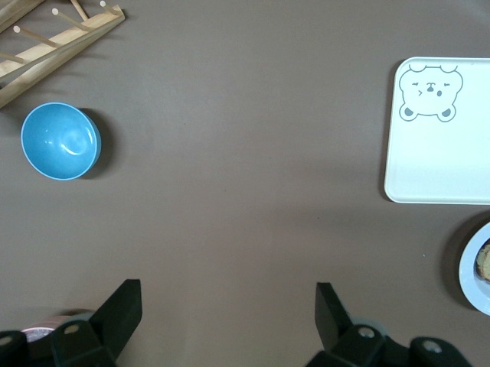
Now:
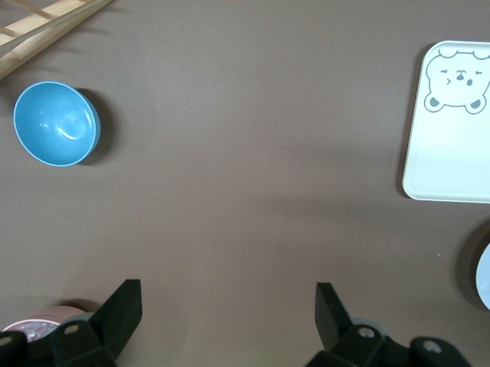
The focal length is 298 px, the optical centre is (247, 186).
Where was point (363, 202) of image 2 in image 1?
[348, 207]
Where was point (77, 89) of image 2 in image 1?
[80, 108]
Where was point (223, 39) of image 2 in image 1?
[212, 60]
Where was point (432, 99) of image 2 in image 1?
[407, 109]
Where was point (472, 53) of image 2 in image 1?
[439, 67]
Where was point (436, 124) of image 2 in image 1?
[412, 132]
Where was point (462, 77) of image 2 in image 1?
[432, 89]
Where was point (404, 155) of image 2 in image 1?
[384, 161]
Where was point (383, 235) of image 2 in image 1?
[369, 237]
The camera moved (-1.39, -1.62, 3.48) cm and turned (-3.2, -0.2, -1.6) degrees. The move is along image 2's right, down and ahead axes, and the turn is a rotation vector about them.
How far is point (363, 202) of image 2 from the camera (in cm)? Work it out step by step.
Same point in image 1: (348, 207)
Lens distortion: small
Without the rotation = (348, 207) rotated by (3.2, 0.2, 1.6) degrees = (349, 193)
Disparity in x = 349 - 363 = -14 px
Pixels from centre = 349 - 247 = 102 px
Depth = (focal length · move right - pixels from centre · move ahead) / disparity = (298 · (-1.39) - 102 · 3.48) / (-14) = (-414.22 - 354.96) / (-14) = -769.18 / (-14) = 54.9 cm
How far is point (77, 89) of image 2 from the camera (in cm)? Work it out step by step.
Same point in image 1: (80, 108)
Lens distortion: small
Without the rotation = (80, 108) rotated by (3.2, 0.2, 1.6) degrees = (81, 85)
Disparity in x = 81 - 77 = 4 px, too small to triangulate
Estimated depth ≈ 51.4 cm
